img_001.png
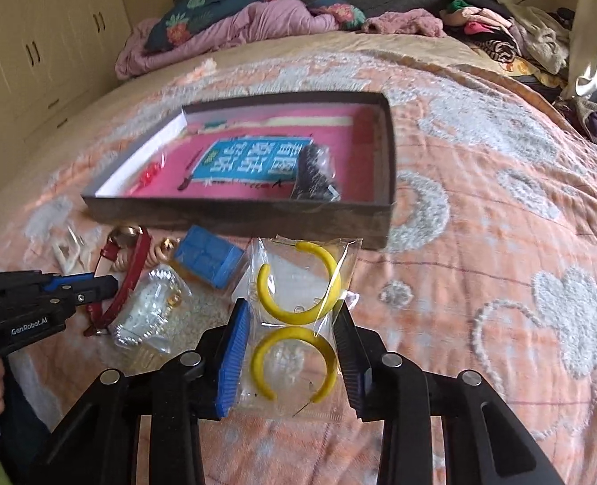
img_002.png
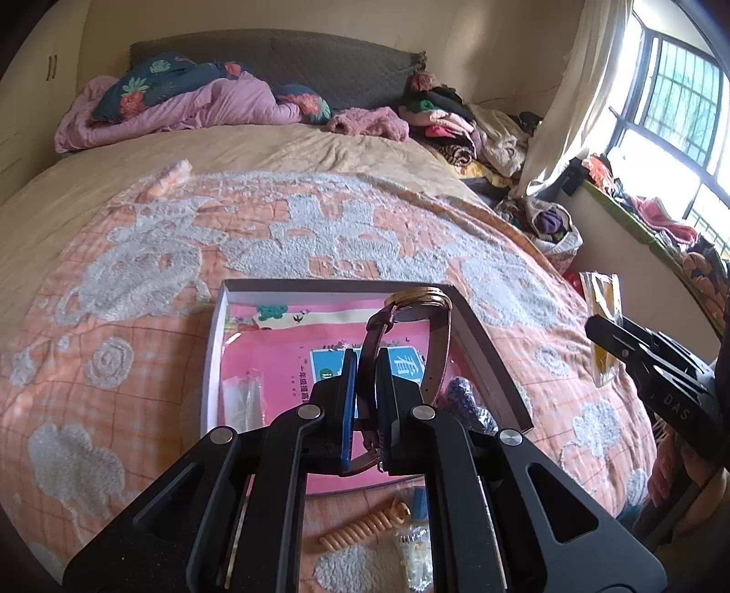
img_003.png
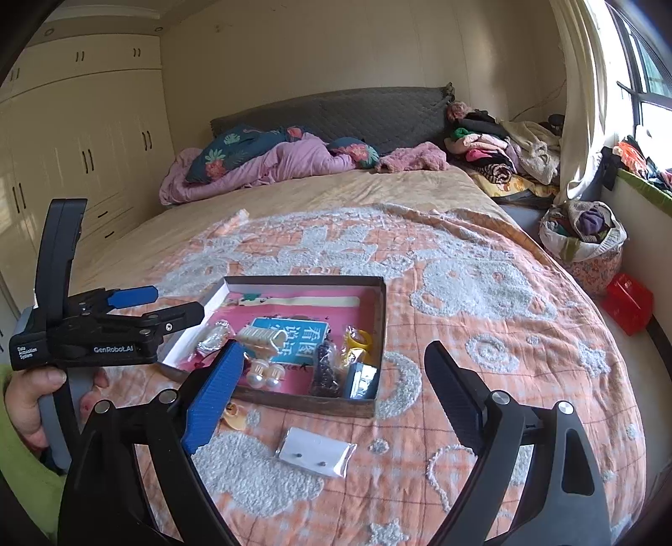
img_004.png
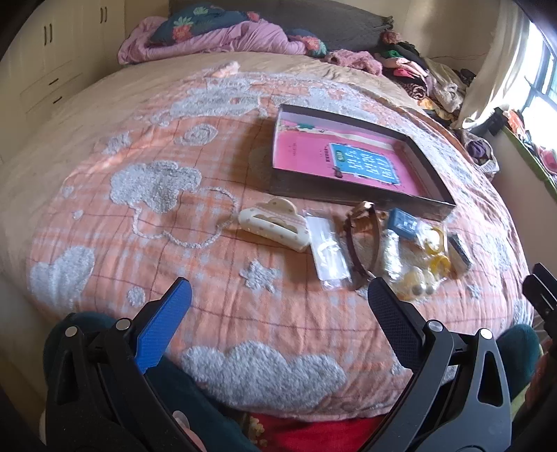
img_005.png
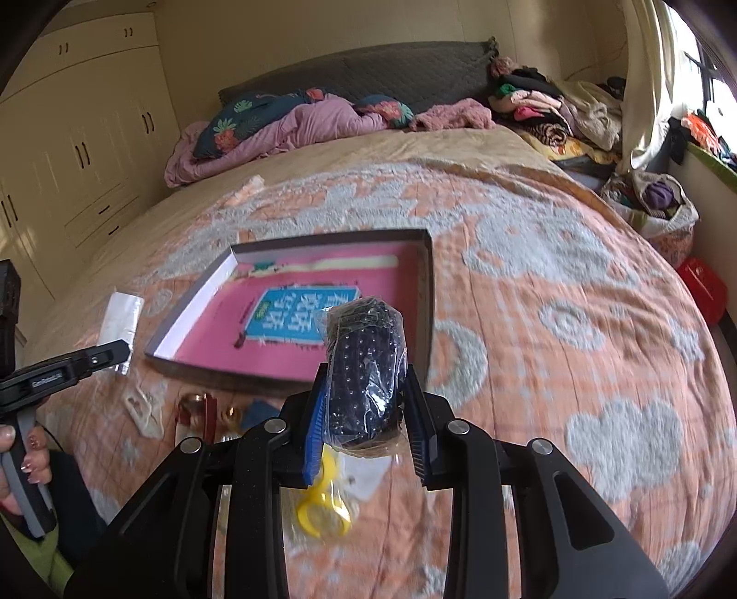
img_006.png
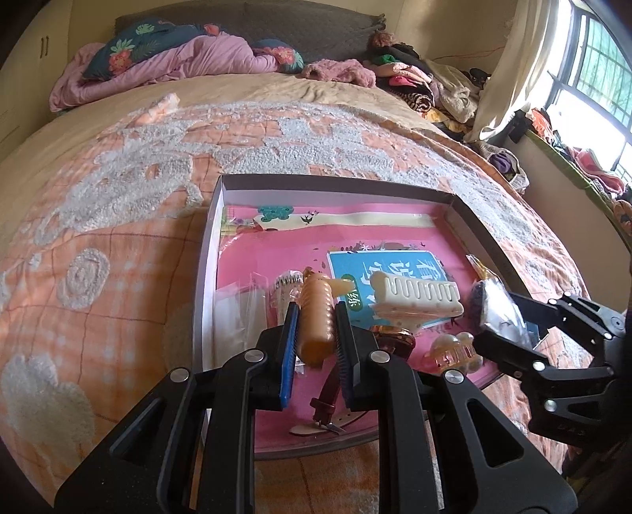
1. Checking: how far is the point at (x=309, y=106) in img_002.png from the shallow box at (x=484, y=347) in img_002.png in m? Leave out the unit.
1.388
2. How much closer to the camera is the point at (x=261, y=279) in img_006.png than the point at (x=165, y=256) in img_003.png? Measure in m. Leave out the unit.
0.542
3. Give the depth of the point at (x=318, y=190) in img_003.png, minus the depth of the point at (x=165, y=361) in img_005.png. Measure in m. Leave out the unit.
0.929
